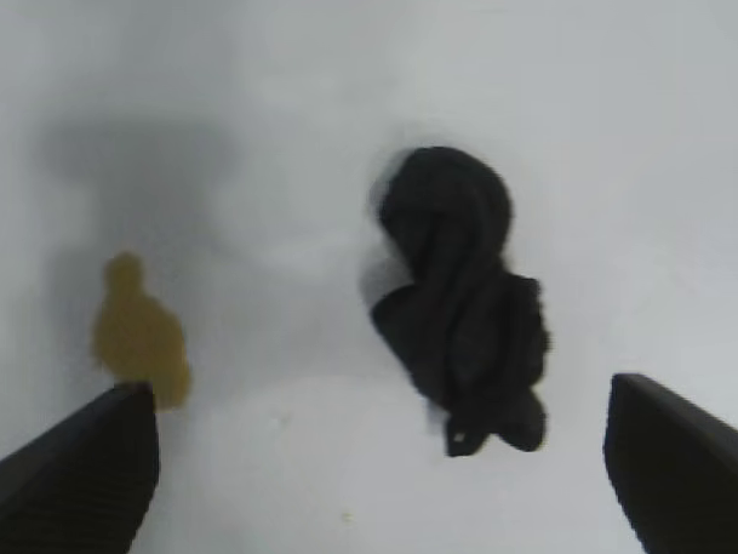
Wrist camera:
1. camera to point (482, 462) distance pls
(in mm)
268 millimeters.
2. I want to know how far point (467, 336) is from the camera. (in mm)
240 millimeters.
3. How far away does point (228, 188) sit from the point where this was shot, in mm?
291 millimeters.
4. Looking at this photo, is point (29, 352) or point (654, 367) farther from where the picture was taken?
Point (29, 352).
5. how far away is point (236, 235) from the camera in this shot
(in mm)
289 millimeters.
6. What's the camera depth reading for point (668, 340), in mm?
260 millimeters.
